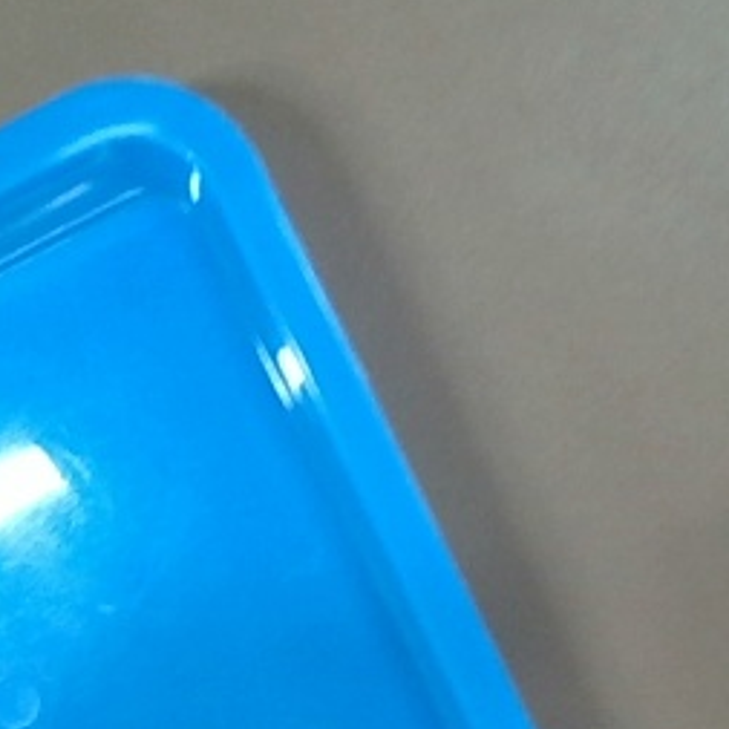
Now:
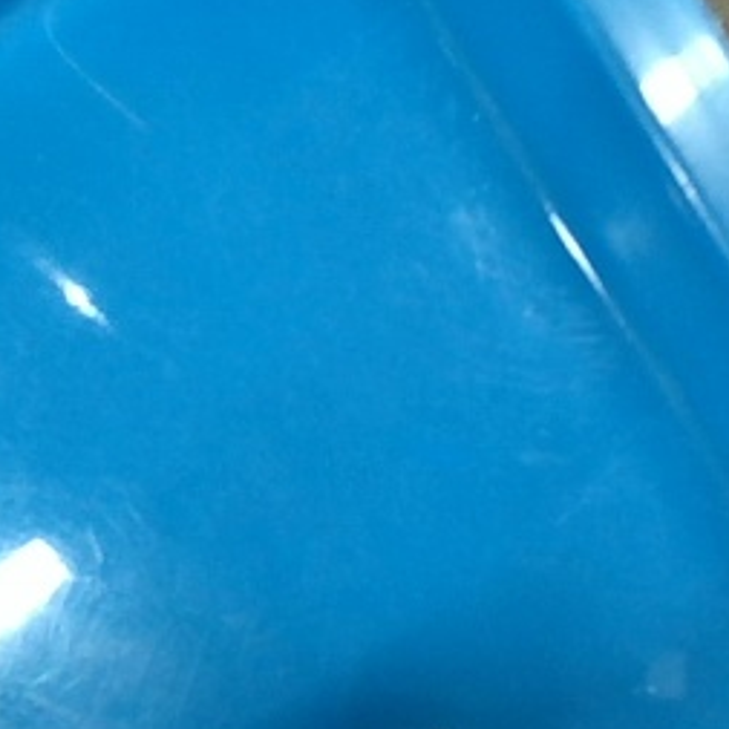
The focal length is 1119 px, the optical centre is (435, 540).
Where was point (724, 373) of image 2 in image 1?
[362, 517]
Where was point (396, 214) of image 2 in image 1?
[212, 402]
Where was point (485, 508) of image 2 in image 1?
[245, 565]
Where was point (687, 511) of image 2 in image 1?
[353, 581]
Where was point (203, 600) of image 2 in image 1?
[88, 594]
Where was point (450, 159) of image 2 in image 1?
[244, 377]
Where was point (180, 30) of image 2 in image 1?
[106, 287]
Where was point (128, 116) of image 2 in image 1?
[73, 329]
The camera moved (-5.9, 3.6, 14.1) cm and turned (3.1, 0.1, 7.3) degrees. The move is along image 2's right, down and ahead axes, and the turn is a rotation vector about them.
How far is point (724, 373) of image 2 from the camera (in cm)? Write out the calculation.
Match in image 1: (362, 517)
Lens distortion: small
Without the rotation = (362, 517) rotated by (-3.1, -0.1, -7.3) degrees = (362, 587)
Disparity in x = 362 - 724 = -362 px
Pixels from centre = 362 - 435 = -73 px
Depth = (focal length * move right - pixels from centre * move ahead) / disparity = (1119 * (-5.9) - (-73) * 14.1) / (-362) = (-6602.1 - (-1029.3)) / (-362) = -5572.8 / (-362) = 15.4 cm
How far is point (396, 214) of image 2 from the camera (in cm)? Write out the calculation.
Match in image 1: (212, 402)
Lens distortion: small
Without the rotation = (212, 402) rotated by (-3.1, -0.1, -7.3) degrees = (199, 492)
Disparity in y = 492 - 214 = 278 px
Pixels from centre = 492 - 540 = -48 px
Depth = (focal length * move down - pixels from centre * move ahead) / disparity = (1119 * 3.6 - (-48) * 14.1) / 278 = (4028.4 - (-676.8)) / 278 = 4705.2 / 278 = 16.9 cm
